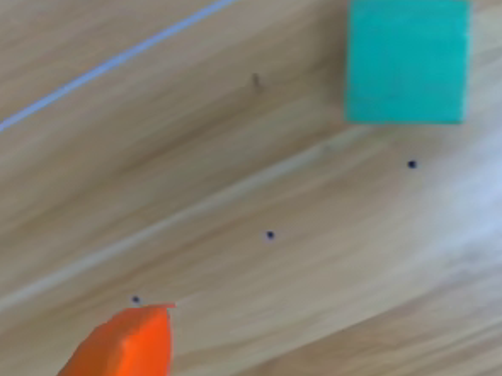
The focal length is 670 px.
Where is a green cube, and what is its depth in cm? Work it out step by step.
Position in the image: (407, 41)
Edges: (347, 58), (466, 61)
Apparent size = √((466 - 347)² + (61 - 58)²) = 119 px
Real size ≈ 3.9 cm
Depth = focal length × real size / apparent size = 670 × 3.9 / 119 = 22.0 cm
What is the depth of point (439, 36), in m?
0.219
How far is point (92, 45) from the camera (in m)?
0.269
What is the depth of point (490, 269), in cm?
28.6
